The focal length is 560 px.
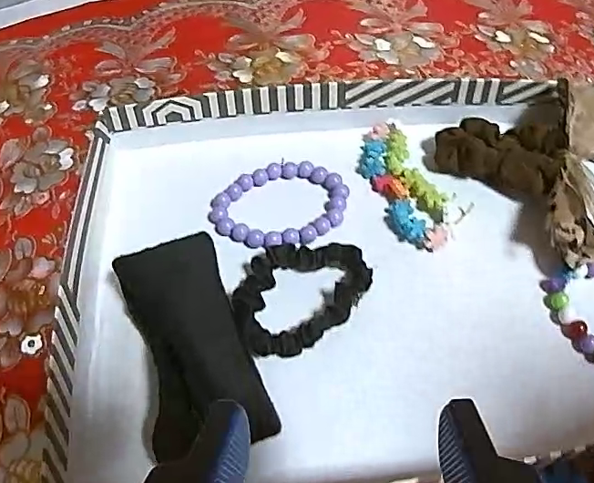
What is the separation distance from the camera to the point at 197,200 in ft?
1.035

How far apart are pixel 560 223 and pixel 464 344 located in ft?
0.262

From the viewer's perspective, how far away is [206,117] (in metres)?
0.332

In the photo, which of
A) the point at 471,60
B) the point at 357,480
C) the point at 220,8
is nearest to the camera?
the point at 357,480

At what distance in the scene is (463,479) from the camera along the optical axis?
9.3 cm

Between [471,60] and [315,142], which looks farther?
[471,60]

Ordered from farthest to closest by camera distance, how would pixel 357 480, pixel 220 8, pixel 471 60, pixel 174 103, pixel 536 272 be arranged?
pixel 220 8 > pixel 471 60 > pixel 174 103 > pixel 536 272 > pixel 357 480

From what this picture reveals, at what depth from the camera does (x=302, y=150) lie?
0.336 metres

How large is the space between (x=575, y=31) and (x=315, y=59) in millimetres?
243

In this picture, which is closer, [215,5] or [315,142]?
[315,142]

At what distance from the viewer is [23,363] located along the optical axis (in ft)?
0.848

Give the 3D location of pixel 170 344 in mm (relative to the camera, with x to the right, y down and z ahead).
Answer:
(-54, 43, 231)

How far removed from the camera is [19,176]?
1.118ft

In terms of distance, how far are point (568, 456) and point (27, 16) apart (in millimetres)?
570

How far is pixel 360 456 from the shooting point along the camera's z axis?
225mm

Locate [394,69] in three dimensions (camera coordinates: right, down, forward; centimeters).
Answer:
(6.9, -12.6, 39.1)

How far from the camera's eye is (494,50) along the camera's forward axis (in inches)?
16.19

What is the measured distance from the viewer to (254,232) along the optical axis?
0.291 metres

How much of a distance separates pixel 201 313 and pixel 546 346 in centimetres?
16.5

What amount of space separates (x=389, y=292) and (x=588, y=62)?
0.295 m

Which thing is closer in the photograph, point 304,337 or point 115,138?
point 304,337

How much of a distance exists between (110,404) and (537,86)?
30.8 cm

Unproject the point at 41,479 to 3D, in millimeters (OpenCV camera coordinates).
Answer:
(-101, 90, 187)
